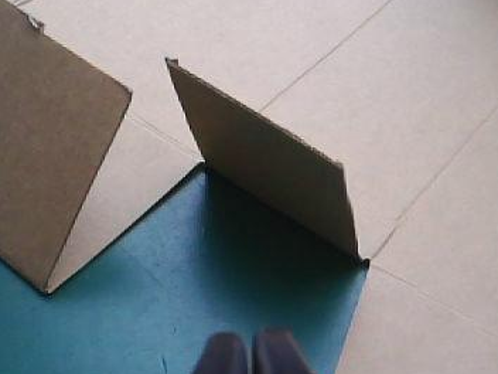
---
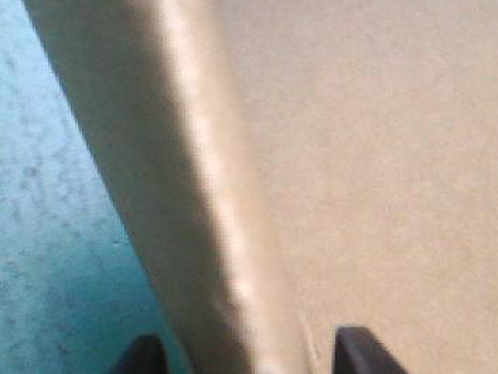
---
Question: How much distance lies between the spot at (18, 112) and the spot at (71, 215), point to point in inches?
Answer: 2.1 inches

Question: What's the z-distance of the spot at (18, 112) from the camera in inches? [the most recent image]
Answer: 12.2 inches

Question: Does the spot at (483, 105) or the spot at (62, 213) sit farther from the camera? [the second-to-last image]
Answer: The spot at (483, 105)

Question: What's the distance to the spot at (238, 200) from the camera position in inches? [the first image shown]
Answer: 13.5 inches

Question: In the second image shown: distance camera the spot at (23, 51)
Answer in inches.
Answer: 12.5 inches

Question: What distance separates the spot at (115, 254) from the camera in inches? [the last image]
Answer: 12.0 inches

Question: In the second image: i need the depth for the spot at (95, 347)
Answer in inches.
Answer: 11.5 inches

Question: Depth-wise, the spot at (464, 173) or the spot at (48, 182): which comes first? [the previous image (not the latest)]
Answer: The spot at (48, 182)

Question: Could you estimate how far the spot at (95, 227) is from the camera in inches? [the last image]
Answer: 12.0 inches

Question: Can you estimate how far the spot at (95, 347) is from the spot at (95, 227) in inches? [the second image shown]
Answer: 2.0 inches

